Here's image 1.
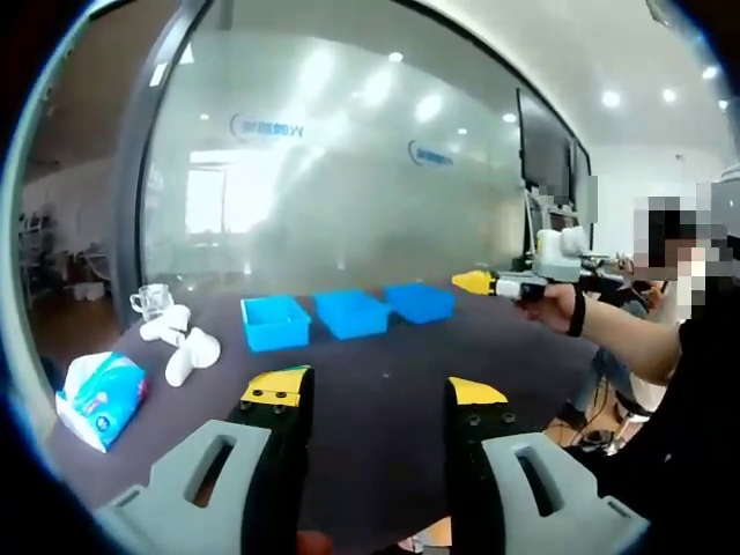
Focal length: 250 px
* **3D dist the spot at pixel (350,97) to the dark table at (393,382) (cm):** 87.0
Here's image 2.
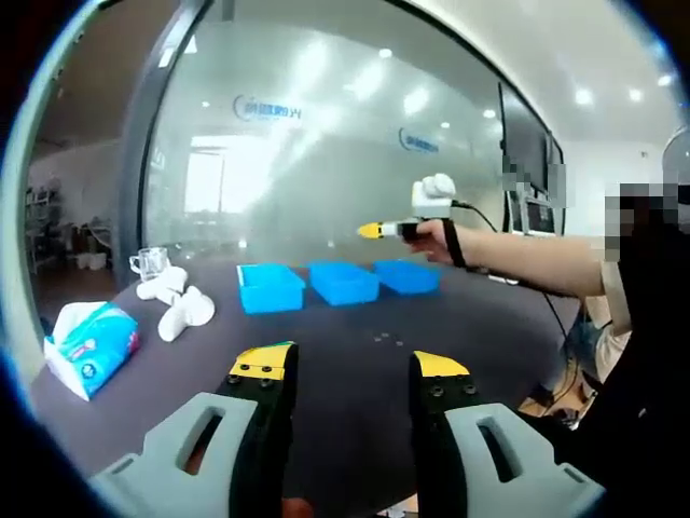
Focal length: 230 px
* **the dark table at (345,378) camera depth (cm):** 22.8
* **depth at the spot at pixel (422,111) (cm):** 89.1
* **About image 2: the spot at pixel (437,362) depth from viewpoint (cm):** 8.8
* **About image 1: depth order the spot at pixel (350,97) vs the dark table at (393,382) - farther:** spot at pixel (350,97)
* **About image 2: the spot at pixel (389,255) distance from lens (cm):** 93.1
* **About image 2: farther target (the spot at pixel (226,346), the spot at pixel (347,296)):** spot at pixel (347,296)
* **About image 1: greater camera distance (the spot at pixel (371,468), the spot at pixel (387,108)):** spot at pixel (387,108)
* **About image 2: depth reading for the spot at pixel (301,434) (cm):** 14.2
